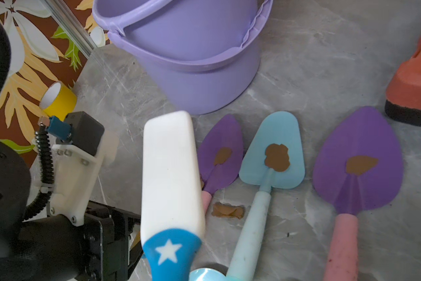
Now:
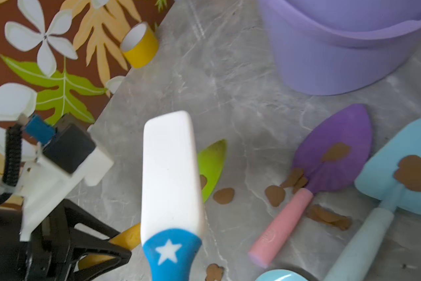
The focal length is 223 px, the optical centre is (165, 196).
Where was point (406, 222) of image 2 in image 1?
[281, 198]
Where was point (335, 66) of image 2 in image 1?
[201, 88]
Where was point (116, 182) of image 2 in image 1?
hidden
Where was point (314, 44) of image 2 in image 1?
[177, 74]
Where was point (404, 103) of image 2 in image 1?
[261, 107]
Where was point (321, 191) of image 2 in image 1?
[218, 190]
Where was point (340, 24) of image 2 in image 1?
[186, 57]
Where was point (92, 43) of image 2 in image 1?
[9, 106]
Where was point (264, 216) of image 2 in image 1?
hidden
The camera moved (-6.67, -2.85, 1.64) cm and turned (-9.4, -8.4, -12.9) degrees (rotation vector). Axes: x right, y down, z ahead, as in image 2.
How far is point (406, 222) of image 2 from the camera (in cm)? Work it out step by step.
Same point in image 1: (281, 198)
Lens distortion: small
With the camera's turn undone = (281, 198) rotated by (9.4, 8.4, 12.9) degrees = (327, 192)
Shift in x = 327 - 406 = -79 px
Pixels from centre = 327 - 165 = 162 px
Depth = (focal length * move right - pixels from centre * move ahead) / shift = (223 * (-6.67) - 162 * 1.64) / (-79) = (-1487.41 - 265.68) / (-79) = -1753.09 / (-79) = 22.2 cm
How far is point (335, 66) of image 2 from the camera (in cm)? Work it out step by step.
Same point in image 1: (201, 88)
Lens distortion: small, but non-square pixels can throw off triangulation
Depth ≈ 25.4 cm
